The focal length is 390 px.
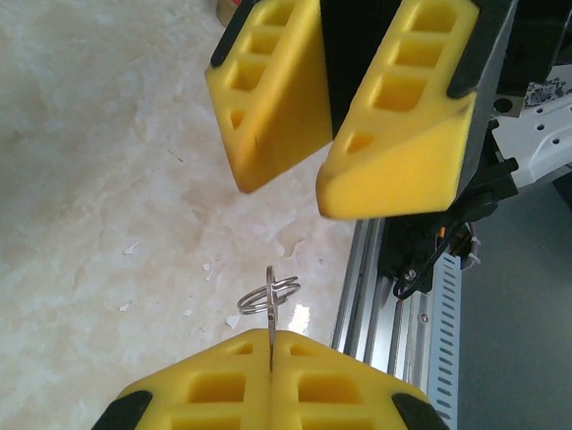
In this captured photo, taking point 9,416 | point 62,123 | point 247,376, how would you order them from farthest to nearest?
point 62,123
point 9,416
point 247,376

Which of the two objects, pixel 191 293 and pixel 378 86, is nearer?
pixel 378 86

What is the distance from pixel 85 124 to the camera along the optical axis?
384 millimetres

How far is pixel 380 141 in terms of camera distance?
8.7cm

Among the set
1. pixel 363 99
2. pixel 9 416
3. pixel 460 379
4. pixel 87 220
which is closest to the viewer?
pixel 363 99

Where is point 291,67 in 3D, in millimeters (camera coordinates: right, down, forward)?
(2, -43, 112)

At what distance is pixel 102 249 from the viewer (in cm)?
33.9

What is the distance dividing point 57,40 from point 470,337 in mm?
581

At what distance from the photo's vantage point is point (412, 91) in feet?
0.301

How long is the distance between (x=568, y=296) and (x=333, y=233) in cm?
37.8

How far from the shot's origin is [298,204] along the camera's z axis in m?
0.447

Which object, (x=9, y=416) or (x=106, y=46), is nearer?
(x=9, y=416)

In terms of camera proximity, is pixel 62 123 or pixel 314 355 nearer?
pixel 314 355

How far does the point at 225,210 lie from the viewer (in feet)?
1.331

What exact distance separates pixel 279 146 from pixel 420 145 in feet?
0.149

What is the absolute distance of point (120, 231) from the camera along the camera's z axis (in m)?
0.352

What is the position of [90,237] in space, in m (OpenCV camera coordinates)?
(-0.175, 0.020, 0.339)

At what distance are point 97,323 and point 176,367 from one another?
28.2cm

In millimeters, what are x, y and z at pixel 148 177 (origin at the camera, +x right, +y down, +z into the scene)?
(-139, -38, 387)

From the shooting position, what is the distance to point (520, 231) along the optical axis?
1.927ft

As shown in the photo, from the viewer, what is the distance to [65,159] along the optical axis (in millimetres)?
359

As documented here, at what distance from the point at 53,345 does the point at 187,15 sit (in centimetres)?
43.4

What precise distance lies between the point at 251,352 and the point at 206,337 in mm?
282
